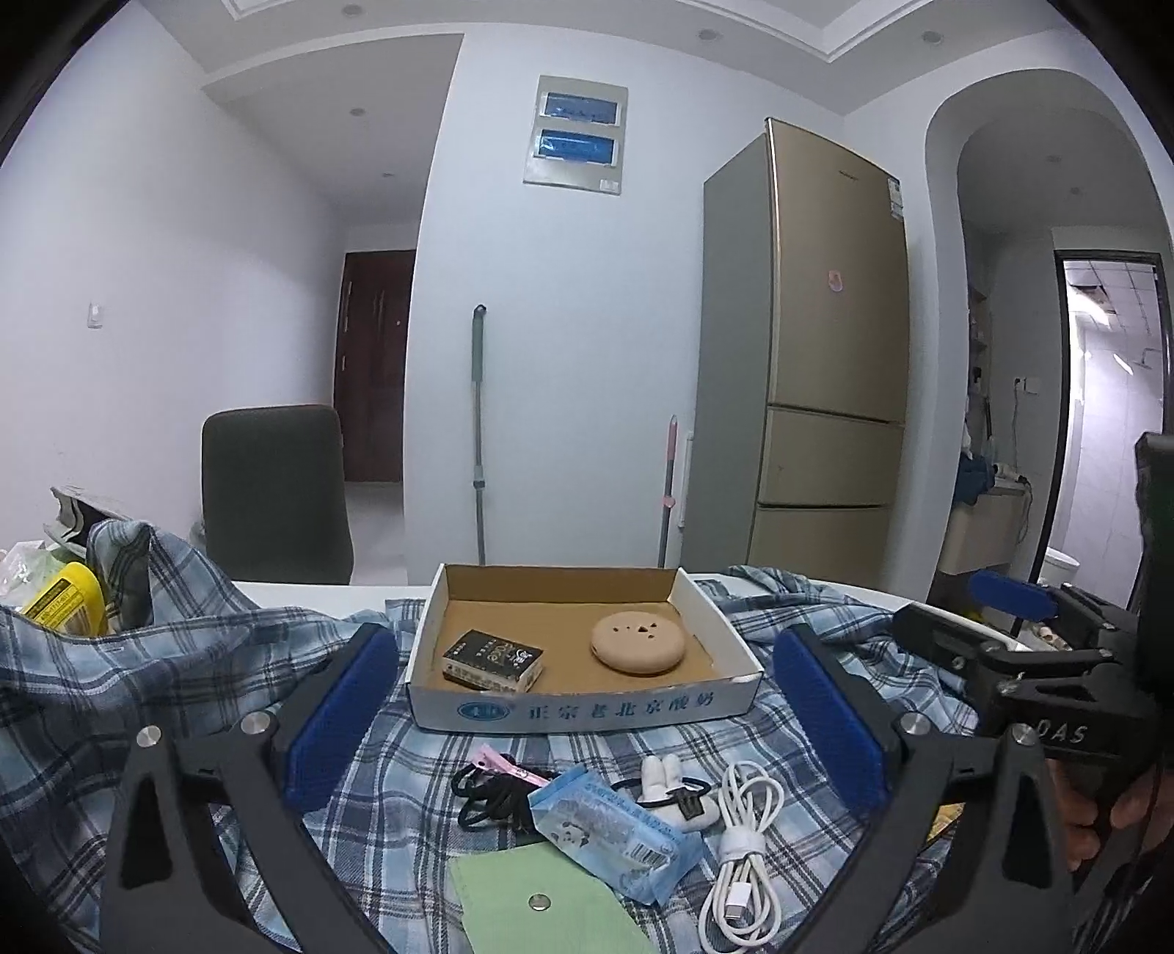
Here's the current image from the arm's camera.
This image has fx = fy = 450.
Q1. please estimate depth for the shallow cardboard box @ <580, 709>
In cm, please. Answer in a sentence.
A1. The shallow cardboard box @ <580, 709> sits 26.2 cm from the camera.

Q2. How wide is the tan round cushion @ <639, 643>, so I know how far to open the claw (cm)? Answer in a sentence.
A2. A grasp on the tan round cushion @ <639, 643> requires a jaw opening of about 8.1 cm.

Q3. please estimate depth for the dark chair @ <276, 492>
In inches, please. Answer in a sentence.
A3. The dark chair @ <276, 492> appears at a camera distance of 33.5 in.

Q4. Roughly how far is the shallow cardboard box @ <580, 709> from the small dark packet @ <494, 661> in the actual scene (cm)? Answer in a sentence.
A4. The direct distance between the shallow cardboard box @ <580, 709> and the small dark packet @ <494, 661> works out to 7.8 cm.

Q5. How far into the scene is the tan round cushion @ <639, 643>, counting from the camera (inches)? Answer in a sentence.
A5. The estimated depth of the tan round cushion @ <639, 643> from the camera is 14.2 in.

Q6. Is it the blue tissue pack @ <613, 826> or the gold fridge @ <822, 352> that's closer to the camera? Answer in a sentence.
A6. Comparing the blue tissue pack @ <613, 826> with the gold fridge @ <822, 352>, the nearer to the camera is the blue tissue pack.

